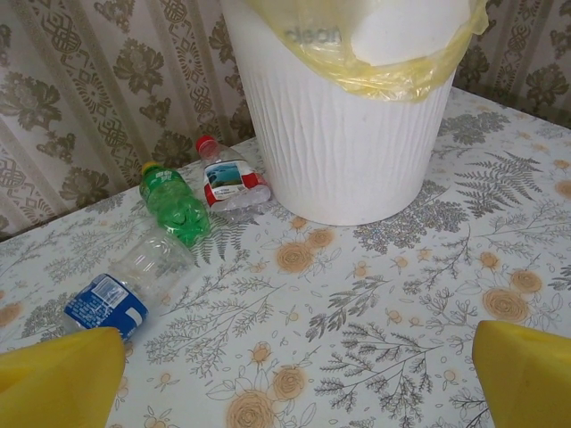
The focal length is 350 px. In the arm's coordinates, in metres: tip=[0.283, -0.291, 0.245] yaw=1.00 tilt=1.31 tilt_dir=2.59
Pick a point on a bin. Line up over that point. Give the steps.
Bin: at (348, 152)
Spot straight below the gripper: below the image
Error right in the image ≈ 0.049 m
Error up in the image ≈ 0.255 m
Image right, in the arm's axes = (cos(yaw), sin(yaw)) = (cos(1.00), sin(1.00)) = (0.540, 0.841)
Image up, in the arm's axes = (-sin(yaw), cos(yaw)) = (-0.841, 0.540)
Move = error right × image right + error up × image up = 0.049 × (0.540, 0.841) + 0.255 × (-0.841, 0.540) = (-0.188, 0.179) m
Goal = tip + move = (0.283, -0.291) + (-0.188, 0.179) = (0.095, -0.112) m
Length of the move = √((-0.188)² + 0.179²) = 0.260 m
Lined up to begin with (within 0.02 m)? 0.260 ≥ 0.02, so no
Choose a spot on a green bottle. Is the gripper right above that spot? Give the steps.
Green bottle: at (174, 209)
Spot straight below the gripper: below the image
Error right in the image ≈ -0.152 m
Error up in the image ≈ 0.263 m
Image right, in the arm's axes = (cos(yaw), sin(yaw)) = (cos(1.00), sin(1.00)) = (0.540, 0.841)
Image up, in the arm's axes = (-sin(yaw), cos(yaw)) = (-0.841, 0.540)
Move = error right × image right + error up × image up = -0.152 × (0.540, 0.841) + 0.263 × (-0.841, 0.540) = (-0.303, 0.014) m
Goal = tip + move = (0.283, -0.291) + (-0.303, 0.014) = (-0.020, -0.277) m
Length of the move = √((-0.303)² + 0.014²) = 0.303 m
Lined up (within 0.02 m)? 0.303 ≥ 0.02, so no
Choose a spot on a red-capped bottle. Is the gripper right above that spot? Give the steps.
Red-capped bottle: at (227, 183)
Spot straight below the gripper: below the image
Error right in the image ≈ -0.099 m
Error up in the image ≈ 0.328 m
Image right, in the arm's axes = (cos(yaw), sin(yaw)) = (cos(1.00), sin(1.00)) = (0.540, 0.841)
Image up, in the arm's axes = (-sin(yaw), cos(yaw)) = (-0.841, 0.540)
Move = error right × image right + error up × image up = -0.099 × (0.540, 0.841) + 0.328 × (-0.841, 0.540) = (-0.329, 0.094) m
Goal = tip + move = (0.283, -0.291) + (-0.329, 0.094) = (-0.046, -0.197) m
Length of the move = √((-0.329)² + 0.094²) = 0.342 m
Lined up (within 0.02 m)? 0.342 ≥ 0.02, so no
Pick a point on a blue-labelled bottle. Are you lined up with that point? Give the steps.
Blue-labelled bottle: at (107, 304)
Spot straight below the gripper: below the image
Error right in the image ≈ -0.183 m
Error up in the image ≈ 0.135 m
Image right, in the arm's axes = (cos(yaw), sin(yaw)) = (cos(1.00), sin(1.00)) = (0.540, 0.841)
Image up, in the arm's axes = (-sin(yaw), cos(yaw)) = (-0.841, 0.540)
Move = error right × image right + error up × image up = -0.183 × (0.540, 0.841) + 0.135 × (-0.841, 0.540) = (-0.212, -0.081) m
Goal = tip + move = (0.283, -0.291) + (-0.212, -0.081) = (0.071, -0.372) m
Length of the move = √((-0.212)² + (-0.081)²) = 0.227 m
Lined up (within 0.02 m)? 0.227 ≥ 0.02, so no
